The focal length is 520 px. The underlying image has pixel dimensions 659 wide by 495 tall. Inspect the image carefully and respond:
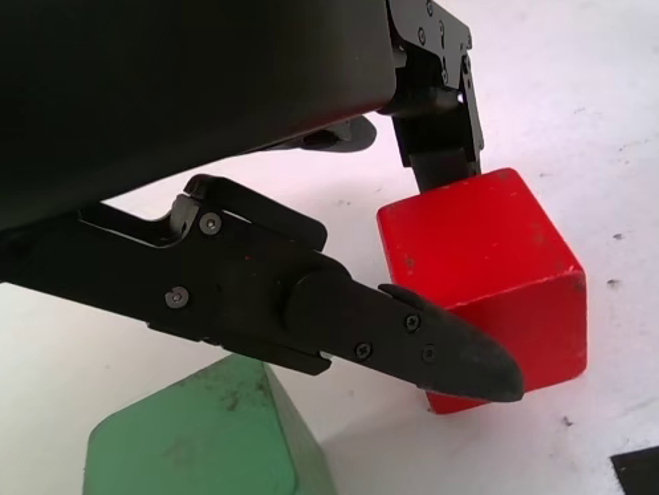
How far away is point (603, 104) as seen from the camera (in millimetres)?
240

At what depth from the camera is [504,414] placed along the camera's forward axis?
0.530ft

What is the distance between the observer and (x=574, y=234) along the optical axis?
0.646 ft

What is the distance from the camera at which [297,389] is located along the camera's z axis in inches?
7.60

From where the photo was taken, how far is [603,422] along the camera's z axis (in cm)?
15.0

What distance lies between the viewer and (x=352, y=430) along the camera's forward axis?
0.175 metres
